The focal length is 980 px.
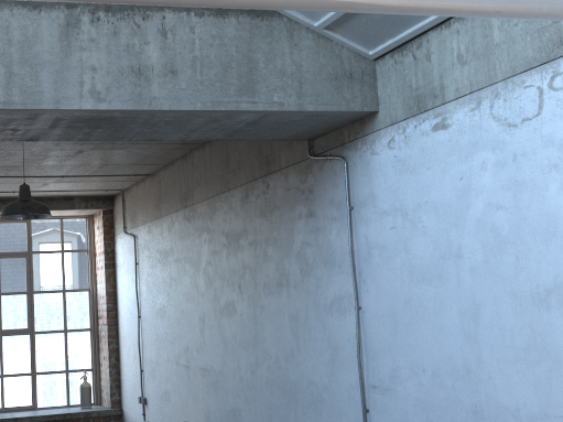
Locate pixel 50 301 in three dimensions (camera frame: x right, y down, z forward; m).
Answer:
(-3.49, 1.37, 14.55)

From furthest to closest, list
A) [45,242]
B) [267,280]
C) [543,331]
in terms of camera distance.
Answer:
1. [45,242]
2. [267,280]
3. [543,331]

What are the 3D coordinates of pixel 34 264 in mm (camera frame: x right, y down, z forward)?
(-3722, 819, 14516)

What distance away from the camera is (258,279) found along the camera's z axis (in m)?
8.72

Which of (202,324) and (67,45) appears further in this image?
(202,324)

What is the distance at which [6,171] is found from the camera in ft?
36.5

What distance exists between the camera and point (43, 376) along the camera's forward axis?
47.2 feet

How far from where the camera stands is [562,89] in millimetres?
4833

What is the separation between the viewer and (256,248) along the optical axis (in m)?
8.76

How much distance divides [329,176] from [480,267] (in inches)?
78.5

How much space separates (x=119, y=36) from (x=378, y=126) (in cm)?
183

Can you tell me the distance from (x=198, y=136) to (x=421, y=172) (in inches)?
68.6

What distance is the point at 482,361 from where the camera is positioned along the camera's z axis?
5.54 meters

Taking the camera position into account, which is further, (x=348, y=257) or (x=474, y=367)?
(x=348, y=257)

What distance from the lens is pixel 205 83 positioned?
6.11m

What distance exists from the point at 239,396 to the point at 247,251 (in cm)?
140

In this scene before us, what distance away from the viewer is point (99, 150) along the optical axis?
10138mm

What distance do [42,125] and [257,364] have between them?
11.5 ft

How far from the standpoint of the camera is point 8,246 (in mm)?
14395

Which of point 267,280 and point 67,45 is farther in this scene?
point 267,280

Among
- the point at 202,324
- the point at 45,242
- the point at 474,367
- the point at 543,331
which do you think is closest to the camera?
the point at 543,331

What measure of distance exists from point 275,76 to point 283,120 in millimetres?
430

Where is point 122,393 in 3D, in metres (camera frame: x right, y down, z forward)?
(-2.27, 2.61, 13.89)
